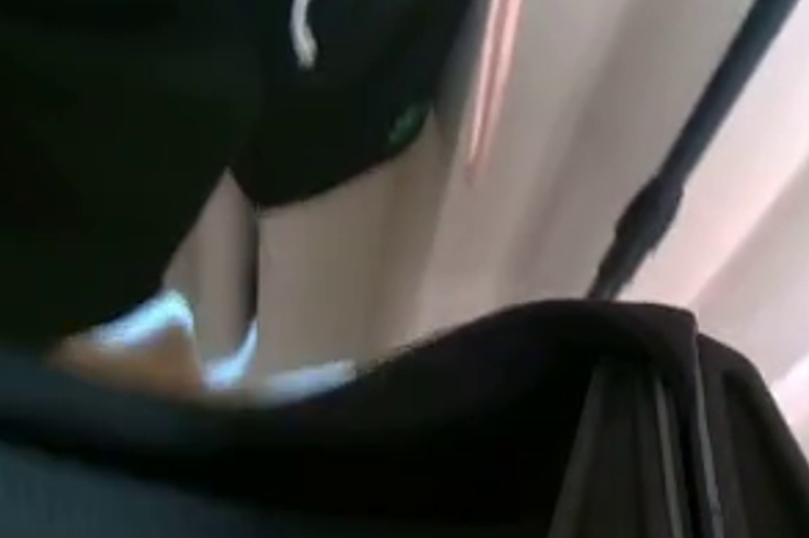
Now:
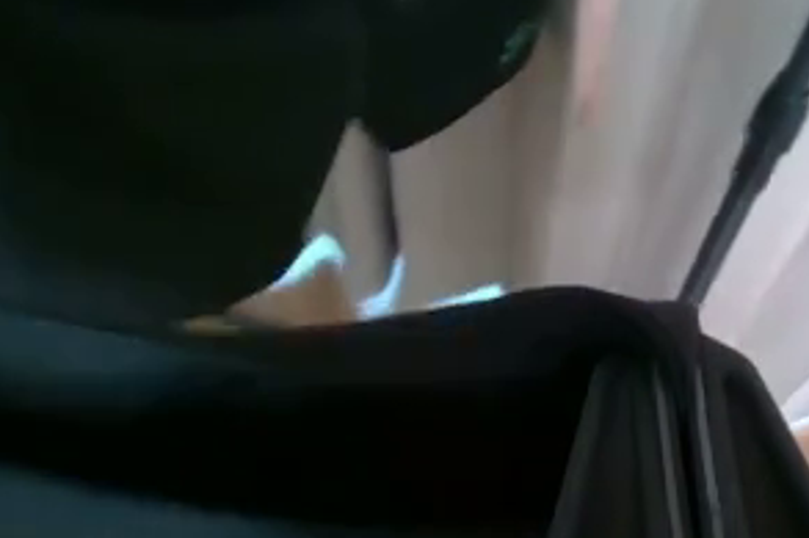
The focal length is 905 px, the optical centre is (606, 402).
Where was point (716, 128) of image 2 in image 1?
[586, 233]
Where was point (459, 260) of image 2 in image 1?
[318, 330]
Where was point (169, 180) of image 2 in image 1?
[26, 197]
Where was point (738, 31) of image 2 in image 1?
[615, 147]
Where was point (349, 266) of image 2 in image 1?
[200, 330]
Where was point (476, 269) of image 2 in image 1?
[333, 346]
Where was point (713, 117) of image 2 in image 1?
[585, 223]
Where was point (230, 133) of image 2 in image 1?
[101, 160]
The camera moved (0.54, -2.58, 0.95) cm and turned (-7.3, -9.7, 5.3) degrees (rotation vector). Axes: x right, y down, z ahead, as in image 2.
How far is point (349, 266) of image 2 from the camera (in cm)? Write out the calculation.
In image 1: (200, 330)
Lens distortion: small
With the camera's turn undone = (200, 330) rotated by (7.3, 9.7, -5.3) degrees = (358, 249)
Shift in y = 249 - 266 = -17 px
Pixels from centre = 249 - 402 = -153 px
Depth = (focal length * move down - pixels from centre * move ahead) / shift = (905 * (-2.58) - (-153) * 0.95) / (-17) = (-2334.9 - (-145.35)) / (-17) = -2189.55 / (-17) = 128.8 cm
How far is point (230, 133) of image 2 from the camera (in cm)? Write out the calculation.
In image 1: (101, 160)
Lens distortion: small
With the camera's turn undone = (101, 160) rotated by (7.3, 9.7, -5.3) degrees = (247, 96)
Shift in y = 96 - 133 = -37 px
Pixels from centre = 96 - 402 = -306 px
Depth = (focal length * move down - pixels from centre * move ahead) / shift = (905 * (-2.58) - (-306) * 0.95) / (-37) = (-2334.9 - (-290.7)) / (-37) = -2044.2 / (-37) = 55.2 cm
